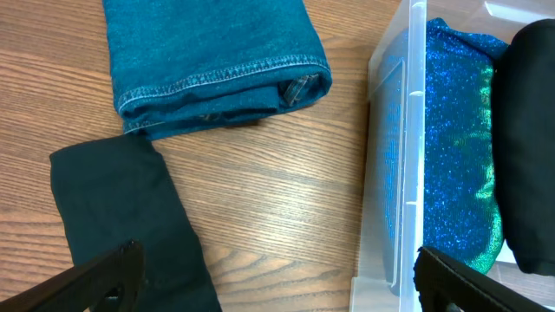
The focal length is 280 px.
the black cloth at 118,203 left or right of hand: left
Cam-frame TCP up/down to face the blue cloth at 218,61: up
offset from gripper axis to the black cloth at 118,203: 14 cm to the left / 8 cm down
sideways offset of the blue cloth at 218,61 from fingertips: 6 cm to the left
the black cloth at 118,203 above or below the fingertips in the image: above
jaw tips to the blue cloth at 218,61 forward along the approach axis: 20 cm
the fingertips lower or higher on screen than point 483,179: lower
